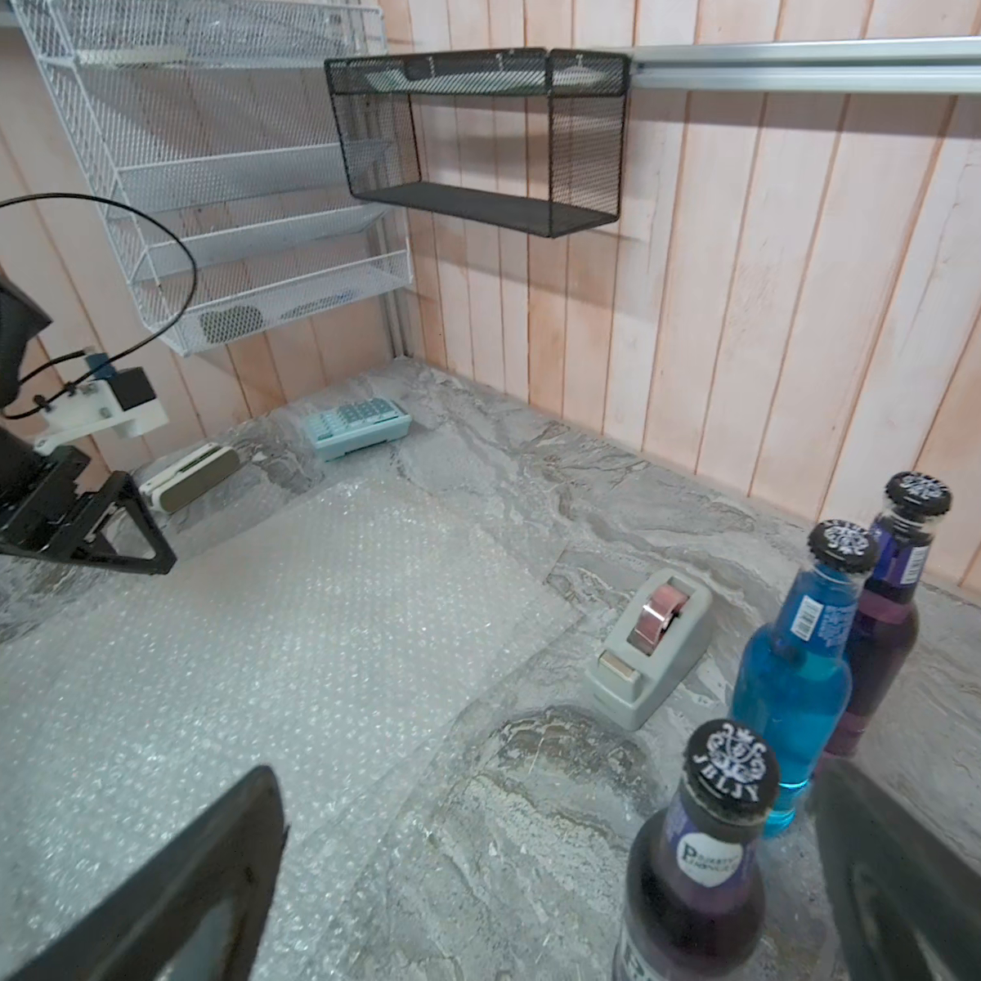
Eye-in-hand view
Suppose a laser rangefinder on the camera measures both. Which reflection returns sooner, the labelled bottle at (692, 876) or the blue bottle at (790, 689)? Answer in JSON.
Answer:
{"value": "the labelled bottle"}
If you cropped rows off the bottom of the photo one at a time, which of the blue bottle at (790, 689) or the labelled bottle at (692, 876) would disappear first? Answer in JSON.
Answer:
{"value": "the labelled bottle"}
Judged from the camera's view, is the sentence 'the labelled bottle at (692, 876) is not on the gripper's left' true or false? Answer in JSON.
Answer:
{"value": "true"}
